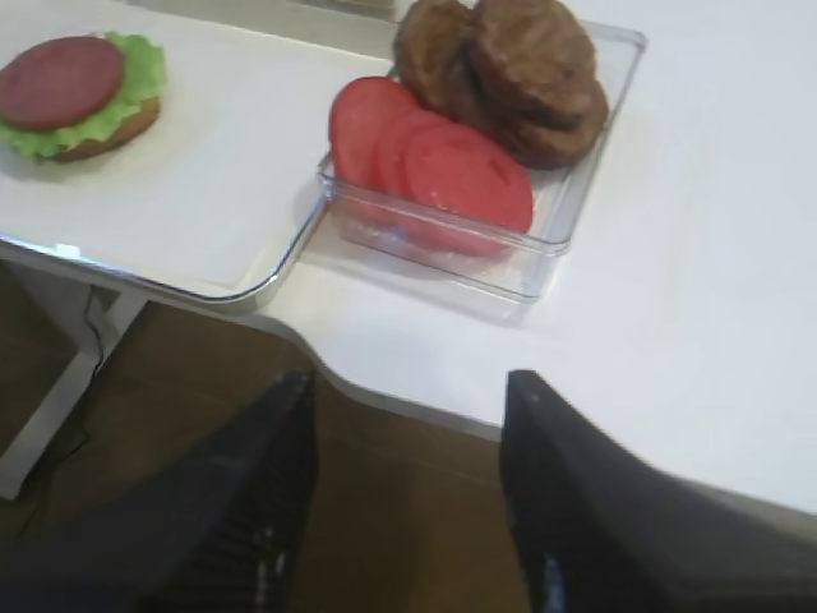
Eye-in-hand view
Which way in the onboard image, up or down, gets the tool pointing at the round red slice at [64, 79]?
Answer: up
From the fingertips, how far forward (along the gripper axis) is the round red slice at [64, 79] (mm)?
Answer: 310 mm
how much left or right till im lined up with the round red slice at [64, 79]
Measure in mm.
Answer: 215 mm left
